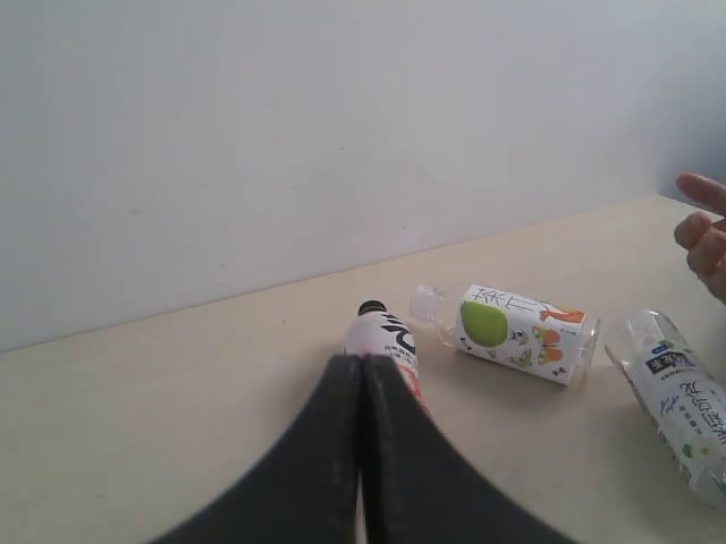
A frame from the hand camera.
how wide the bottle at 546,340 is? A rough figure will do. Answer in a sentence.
The bottle at 546,340 is approximately 69 mm in width.
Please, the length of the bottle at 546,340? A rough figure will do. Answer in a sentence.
Taking its longest dimension, the bottle at 546,340 measures about 187 mm.
